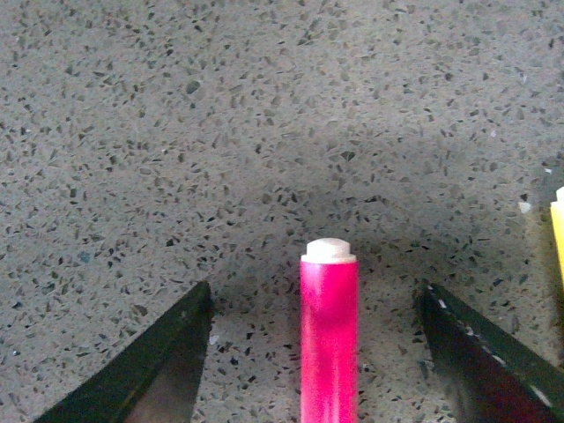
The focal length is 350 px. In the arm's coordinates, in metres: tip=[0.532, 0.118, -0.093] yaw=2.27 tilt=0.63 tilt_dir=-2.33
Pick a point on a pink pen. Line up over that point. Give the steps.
Pink pen: at (328, 268)
Spot straight below the gripper: (310, 294)
Offset right in the image ≈ 0.004 m
Offset up in the image ≈ 0.008 m
Image right, in the arm's axes = (cos(yaw), sin(yaw)) = (cos(2.27), sin(2.27)) = (-0.644, 0.765)
Image up, in the arm's axes = (-sin(yaw), cos(yaw)) = (-0.765, -0.644)
Move = offset right · image right + offset up · image up = 0.004 · (-0.644, 0.765) + 0.008 · (-0.765, -0.644) = (-0.009, -0.002) m
New position = tip + move = (0.532, 0.118) + (-0.009, -0.002) = (0.523, 0.116) m
Distance to move = √((-0.009)² + (-0.002)²) = 0.009 m
Lined up to begin with (within 0.02 m)? 0.009 < 0.02, so yes
